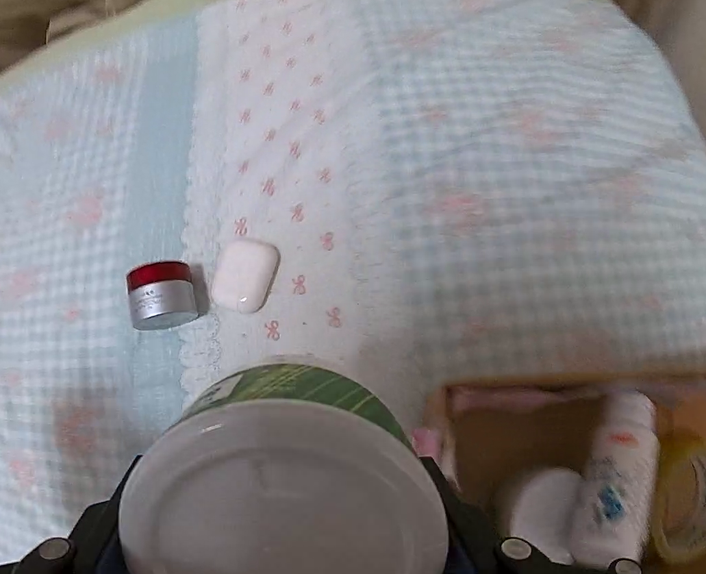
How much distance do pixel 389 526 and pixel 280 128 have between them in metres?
0.357

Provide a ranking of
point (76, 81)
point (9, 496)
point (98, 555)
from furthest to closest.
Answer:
1. point (76, 81)
2. point (9, 496)
3. point (98, 555)

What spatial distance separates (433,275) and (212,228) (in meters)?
0.184

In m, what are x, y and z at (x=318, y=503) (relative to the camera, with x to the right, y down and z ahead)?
(-0.006, 0.041, 0.072)

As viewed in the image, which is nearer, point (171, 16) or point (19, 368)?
point (19, 368)

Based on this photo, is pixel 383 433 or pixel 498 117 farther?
pixel 498 117

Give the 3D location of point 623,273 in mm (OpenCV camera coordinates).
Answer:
(230, -21, 303)

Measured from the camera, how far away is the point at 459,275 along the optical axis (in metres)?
0.313

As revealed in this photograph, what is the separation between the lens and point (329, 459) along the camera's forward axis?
7.1 cm

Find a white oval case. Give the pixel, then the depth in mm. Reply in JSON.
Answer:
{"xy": [245, 275], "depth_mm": 317}

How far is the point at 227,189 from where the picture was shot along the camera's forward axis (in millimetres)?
349

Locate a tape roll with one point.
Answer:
(692, 499)

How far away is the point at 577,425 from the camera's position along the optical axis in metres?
0.271

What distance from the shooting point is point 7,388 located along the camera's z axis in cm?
30.7

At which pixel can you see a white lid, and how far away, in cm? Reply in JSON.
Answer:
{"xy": [281, 520], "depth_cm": 7.1}

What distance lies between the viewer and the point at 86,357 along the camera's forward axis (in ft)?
1.029

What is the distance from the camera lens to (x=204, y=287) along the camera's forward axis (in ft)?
1.068

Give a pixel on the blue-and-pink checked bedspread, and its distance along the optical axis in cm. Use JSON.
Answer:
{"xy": [487, 150], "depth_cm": 34.2}

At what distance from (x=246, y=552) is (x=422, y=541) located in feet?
0.119

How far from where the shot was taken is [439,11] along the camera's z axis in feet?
1.307

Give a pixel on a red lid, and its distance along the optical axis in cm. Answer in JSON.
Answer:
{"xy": [159, 274], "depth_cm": 28.8}

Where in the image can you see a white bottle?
[620,479]

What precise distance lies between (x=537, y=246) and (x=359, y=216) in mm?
146
